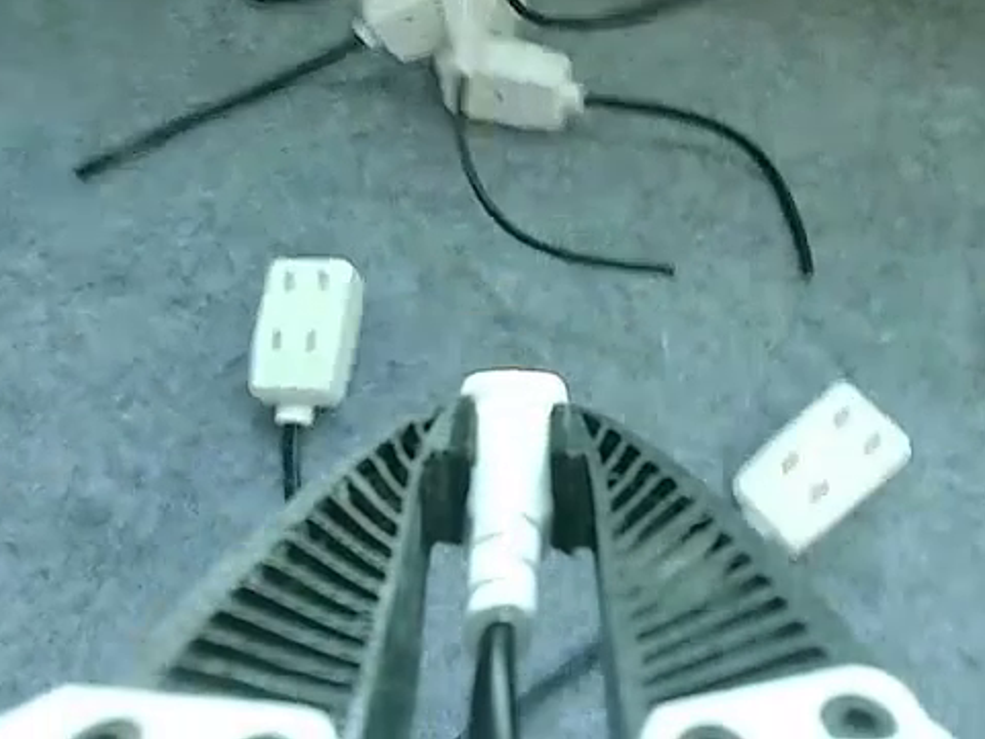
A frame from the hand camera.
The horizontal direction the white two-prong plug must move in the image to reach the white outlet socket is left.
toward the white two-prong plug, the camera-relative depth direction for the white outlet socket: closer
